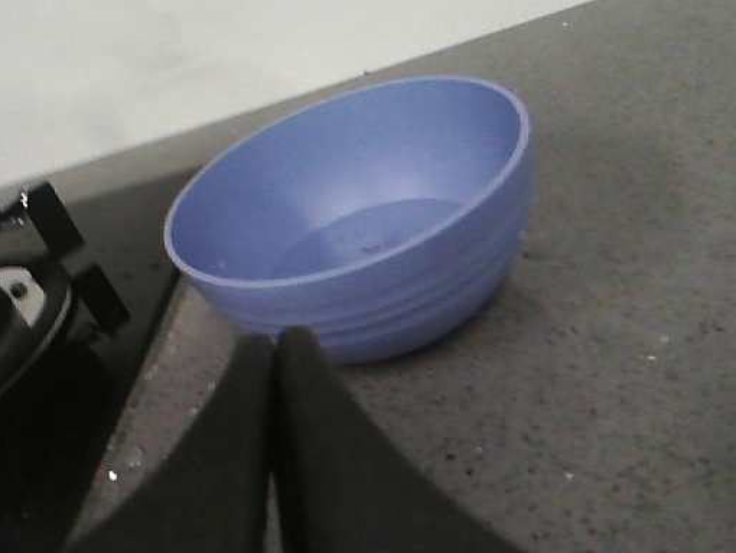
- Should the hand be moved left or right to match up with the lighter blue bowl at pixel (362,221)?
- Right, I think.
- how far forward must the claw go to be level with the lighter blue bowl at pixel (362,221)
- About 220 millimetres along the axis.
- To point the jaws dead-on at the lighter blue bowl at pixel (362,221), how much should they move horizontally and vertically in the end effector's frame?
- You'd move 43 millimetres to the right and 65 millimetres down.
